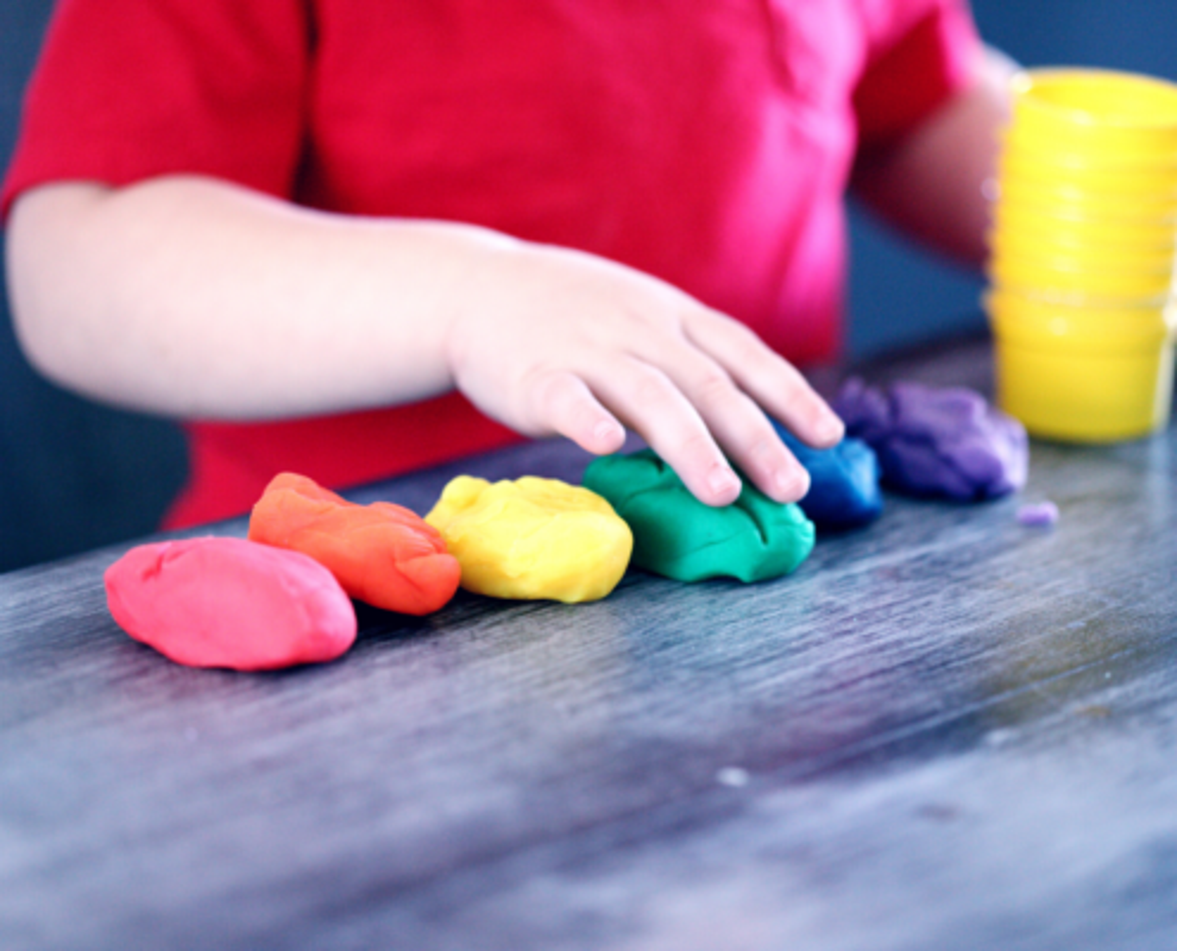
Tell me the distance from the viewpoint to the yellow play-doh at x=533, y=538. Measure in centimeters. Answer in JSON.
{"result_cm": 53.5}
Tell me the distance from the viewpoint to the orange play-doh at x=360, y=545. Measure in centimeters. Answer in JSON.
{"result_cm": 52.8}
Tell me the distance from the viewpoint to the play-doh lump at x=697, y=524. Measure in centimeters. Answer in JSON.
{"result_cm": 55.2}
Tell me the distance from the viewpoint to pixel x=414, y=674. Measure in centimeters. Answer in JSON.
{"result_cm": 49.8}
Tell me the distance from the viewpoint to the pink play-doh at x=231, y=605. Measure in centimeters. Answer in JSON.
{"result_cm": 50.0}
